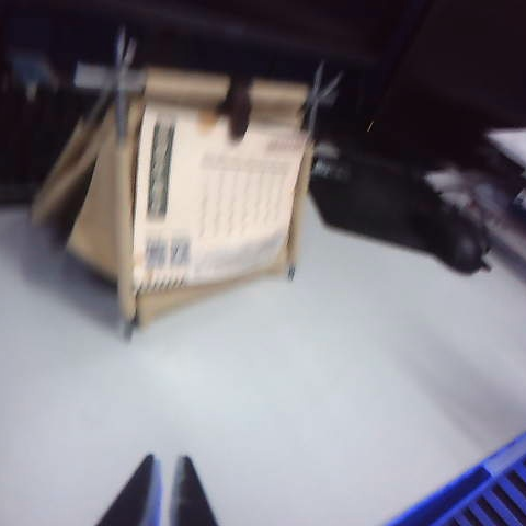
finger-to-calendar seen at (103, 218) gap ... 24 cm
